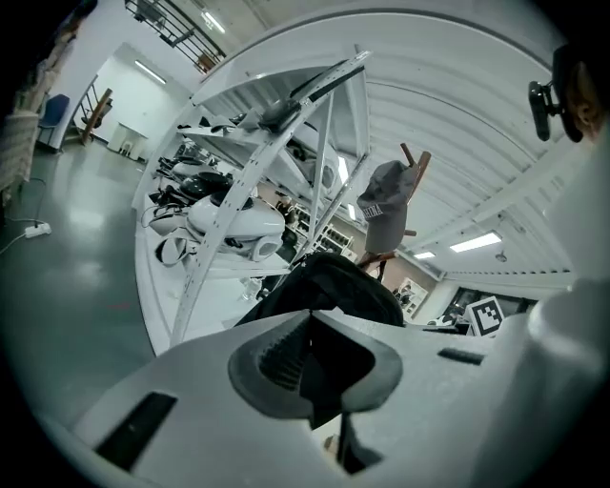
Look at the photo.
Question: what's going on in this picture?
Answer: it's a fisheye view from a gripper in a big indoor space, with a cap hanging on a wooden stand next to a metal shelf full of white and black equipment.

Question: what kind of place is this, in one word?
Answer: workshop

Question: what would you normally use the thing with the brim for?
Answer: it's worn on the head, often to keep the sun out of your eyes.

Question: How far would I have to move to get from the spot at x=419, y=249 to the cap at pixel x=384, y=205 in a straight line (cm)?
Answer: Somewhere around 463.1cm.

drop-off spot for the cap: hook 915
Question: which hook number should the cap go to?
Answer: the cap should go to hook 915.

